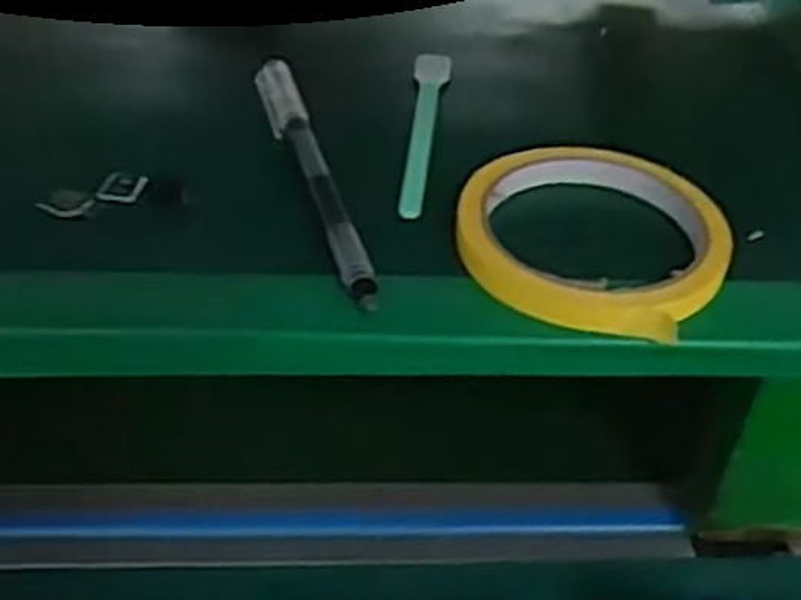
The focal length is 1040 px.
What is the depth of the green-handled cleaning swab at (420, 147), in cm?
39.6
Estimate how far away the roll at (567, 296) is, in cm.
34.0
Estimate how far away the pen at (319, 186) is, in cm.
35.8
